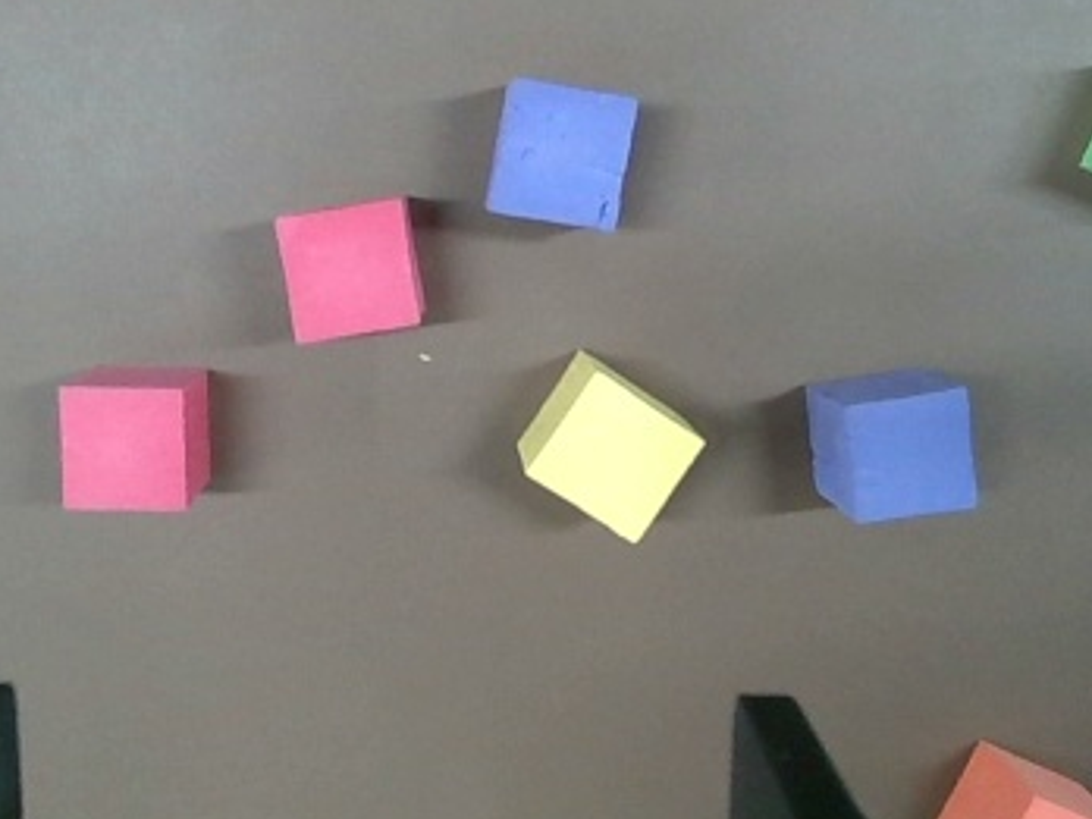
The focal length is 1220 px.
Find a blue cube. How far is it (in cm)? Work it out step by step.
Location: (892, 434)
Endpoints: (814, 453), (971, 438)
Apparent size = √((971 − 814)² + (453 − 438)²) = 158 px
True size ≈ 7.3 cm
Depth = focal length × true size ÷ apparent size = 1220 × 7.3 ÷ 158 = 56.4 cm
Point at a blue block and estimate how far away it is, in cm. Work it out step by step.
Location: (563, 136)
Endpoints: (496, 143), (626, 165)
Apparent size = √((626 − 496)² + (165 − 143)²) = 132 px
True size ≈ 6.0 cm
Depth = focal length × true size ÷ apparent size = 1220 × 6.0 ÷ 132 = 55.5 cm
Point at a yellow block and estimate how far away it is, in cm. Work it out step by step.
Location: (607, 444)
Endpoints: (572, 502), (645, 393)
Apparent size = √((645 − 572)² + (502 − 393)²) = 131 px
True size ≈ 6.2 cm
Depth = focal length × true size ÷ apparent size = 1220 × 6.2 ÷ 131 = 57.7 cm
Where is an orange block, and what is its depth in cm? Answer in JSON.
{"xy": [1018, 811], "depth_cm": 59.8}
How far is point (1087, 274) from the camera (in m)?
0.62
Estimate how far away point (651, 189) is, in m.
0.62
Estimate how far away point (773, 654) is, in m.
0.65
